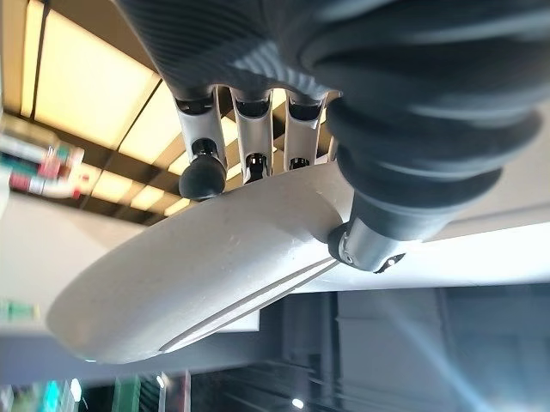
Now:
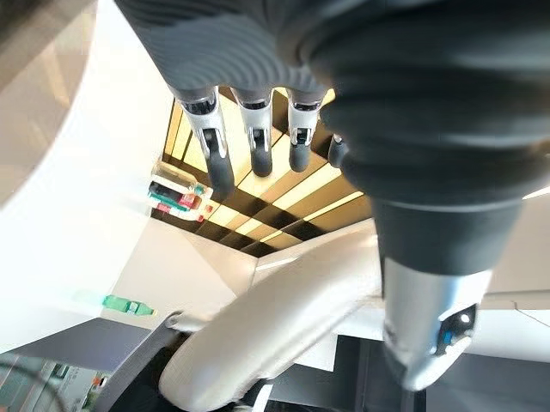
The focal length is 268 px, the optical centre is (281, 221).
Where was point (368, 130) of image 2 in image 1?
on the gripper
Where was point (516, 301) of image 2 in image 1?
hidden
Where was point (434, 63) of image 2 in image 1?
on the gripper
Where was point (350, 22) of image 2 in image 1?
on the gripper
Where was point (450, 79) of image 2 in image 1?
on the gripper
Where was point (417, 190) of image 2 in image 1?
on the gripper
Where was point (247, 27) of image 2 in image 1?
moved
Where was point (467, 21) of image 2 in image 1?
on the gripper
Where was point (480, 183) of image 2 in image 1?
on the gripper
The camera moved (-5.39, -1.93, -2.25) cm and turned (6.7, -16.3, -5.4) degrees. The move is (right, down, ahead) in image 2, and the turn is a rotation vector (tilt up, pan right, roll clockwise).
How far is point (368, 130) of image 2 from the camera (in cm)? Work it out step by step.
Match in image 1: it moves with the camera, so can't triangulate
Estimated depth ~ 6.2 cm
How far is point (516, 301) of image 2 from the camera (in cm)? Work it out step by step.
Match in image 1: hidden, so can't triangulate
Estimated depth ~ 51.6 cm
